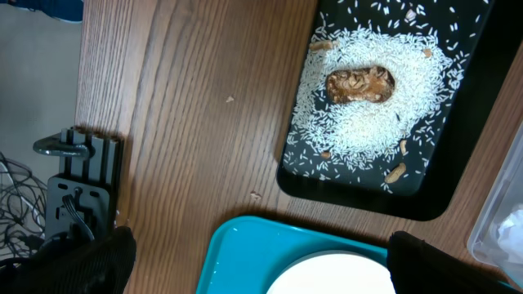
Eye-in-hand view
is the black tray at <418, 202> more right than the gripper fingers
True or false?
true
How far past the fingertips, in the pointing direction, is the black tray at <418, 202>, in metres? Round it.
0.18 metres
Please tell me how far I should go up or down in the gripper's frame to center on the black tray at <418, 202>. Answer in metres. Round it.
down 0.12 metres
